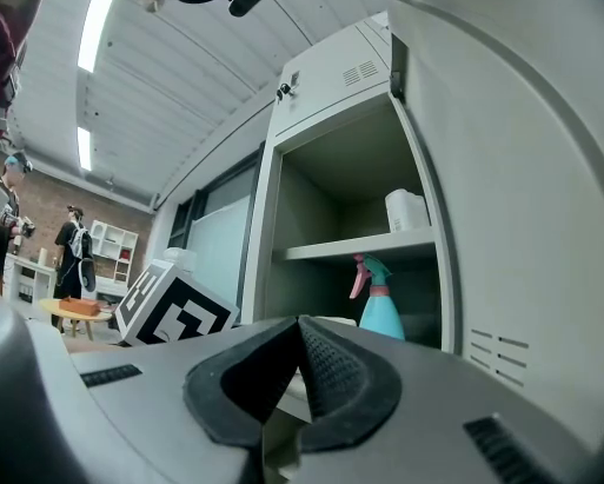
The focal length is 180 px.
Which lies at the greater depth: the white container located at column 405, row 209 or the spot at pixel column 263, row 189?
The spot at pixel column 263, row 189
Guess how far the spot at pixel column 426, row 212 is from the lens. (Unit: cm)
27 cm
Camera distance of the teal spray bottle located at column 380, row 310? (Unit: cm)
26 cm
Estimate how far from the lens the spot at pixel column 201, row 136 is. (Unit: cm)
196 cm
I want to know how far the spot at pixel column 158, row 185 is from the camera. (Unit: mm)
3006 mm
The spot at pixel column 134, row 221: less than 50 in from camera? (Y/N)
N
